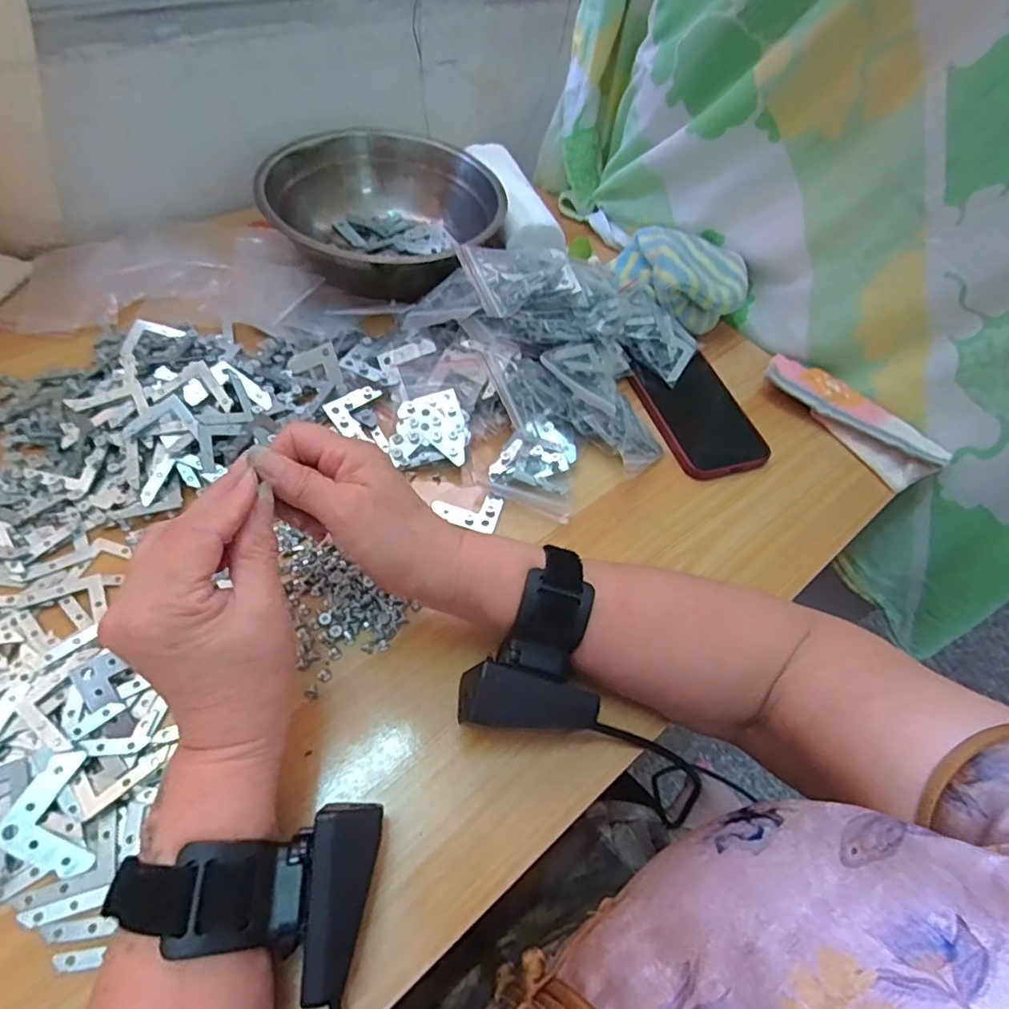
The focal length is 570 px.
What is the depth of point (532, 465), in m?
0.41
